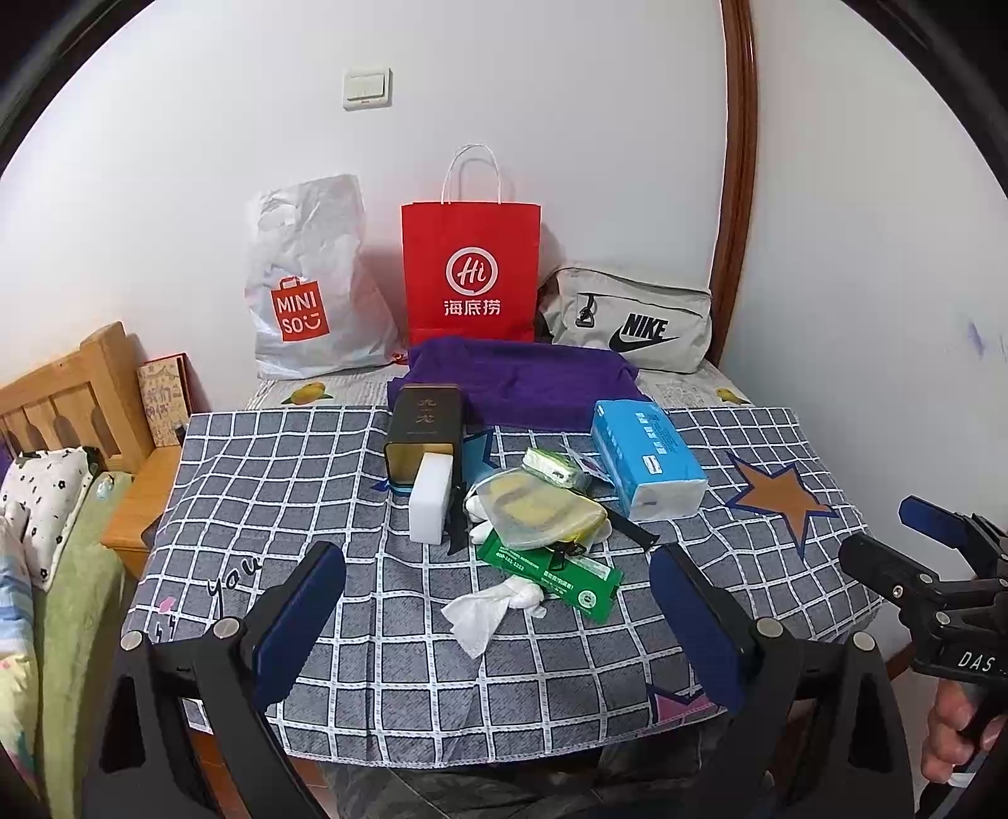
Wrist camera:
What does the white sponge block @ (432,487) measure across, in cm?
3.4 centimeters

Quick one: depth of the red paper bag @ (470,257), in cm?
58.8 centimeters

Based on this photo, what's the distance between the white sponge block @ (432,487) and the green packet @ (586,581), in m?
0.161 meters

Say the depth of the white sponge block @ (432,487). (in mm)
343 millimeters

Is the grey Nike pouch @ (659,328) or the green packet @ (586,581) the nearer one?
the green packet

